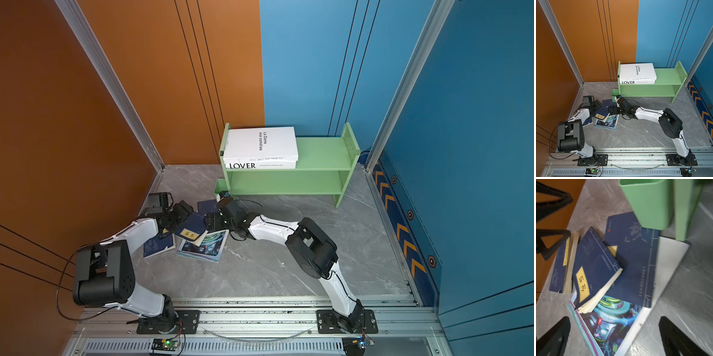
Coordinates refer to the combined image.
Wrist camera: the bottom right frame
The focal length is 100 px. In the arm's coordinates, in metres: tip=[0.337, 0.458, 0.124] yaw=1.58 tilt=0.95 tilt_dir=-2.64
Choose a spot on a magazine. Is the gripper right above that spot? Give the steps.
Magazine: pixel (607, 317)
Where the gripper would land: (643, 312)
Error right in the image ≈ -0.079 m
Error up in the image ≈ -0.011 m
Image right, in the arm's axes = (cos(yaw), sin(yaw)) = (cos(1.58), sin(1.58)) = (-0.009, 1.000)
Image up, in the arm's axes = (-sin(yaw), cos(yaw)) = (-1.000, -0.009)
Move = error right * image right + error up * image up = -0.079 * (-0.009, 1.000) + (-0.011) * (-1.000, -0.009) = (0.012, -0.079) m
New position = tip + move = (0.337, 0.458) + (0.012, -0.079) = (0.349, 0.379) m
Distance to move = sqrt(0.012^2 + (-0.079)^2) = 0.080 m
Lined up (within 0.02 m)? 0.080 >= 0.02, so no
